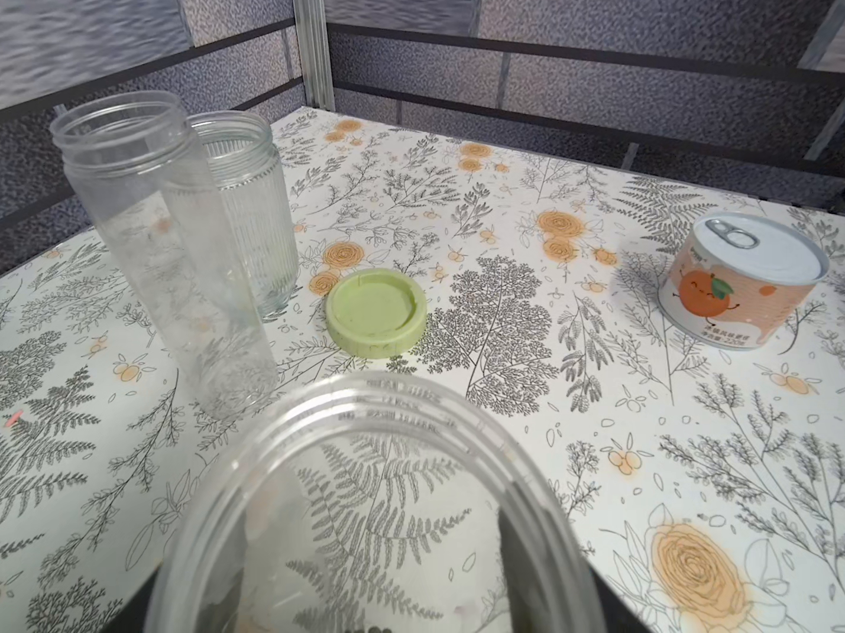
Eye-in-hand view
Q: Suppose a robot must pull the jar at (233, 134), not push it, so it lines up with the image centre. Which side of the jar should the gripper hold, right or left?
A: right
Q: Reading the scene left to right like a line of text, which comes first, the pale green lid or the jar?
A: the jar
Q: Reading the image from its top edge downward, does the jar come after the pale green lid?
A: no
Q: If the items were listed from top to bottom as they appear in the image, would the jar come after the pale green lid?
A: no
